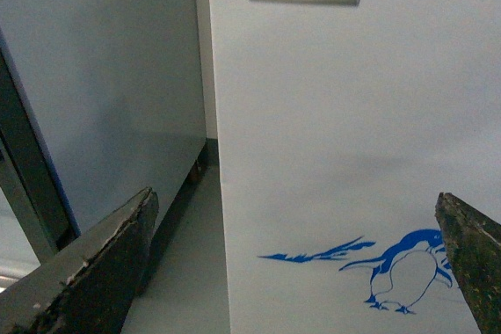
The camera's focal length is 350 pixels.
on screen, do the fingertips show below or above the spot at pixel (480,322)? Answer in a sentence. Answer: In the camera image, the fingertips are above the spot at pixel (480,322).
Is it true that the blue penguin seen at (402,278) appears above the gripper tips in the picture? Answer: No.
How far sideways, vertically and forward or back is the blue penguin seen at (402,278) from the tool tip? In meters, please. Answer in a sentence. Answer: Move 0.130 meters to the right, 0.237 meters down and 0.151 meters forward.
